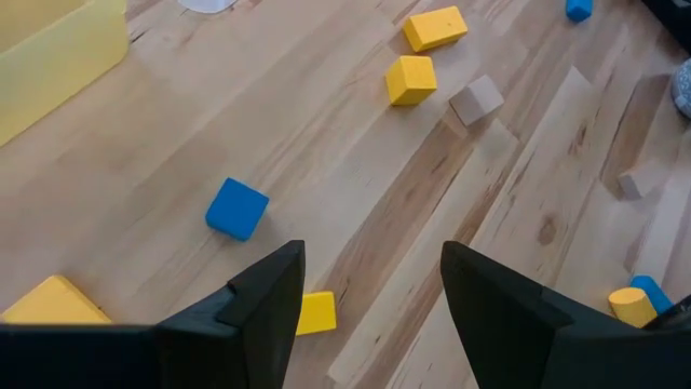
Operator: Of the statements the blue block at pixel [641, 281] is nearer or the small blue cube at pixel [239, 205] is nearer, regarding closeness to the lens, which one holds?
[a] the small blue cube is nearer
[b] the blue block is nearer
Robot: [a]
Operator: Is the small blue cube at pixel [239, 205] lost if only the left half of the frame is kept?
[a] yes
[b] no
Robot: [b]
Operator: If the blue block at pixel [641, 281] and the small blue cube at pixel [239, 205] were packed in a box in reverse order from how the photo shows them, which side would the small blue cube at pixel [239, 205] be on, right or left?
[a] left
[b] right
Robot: [b]
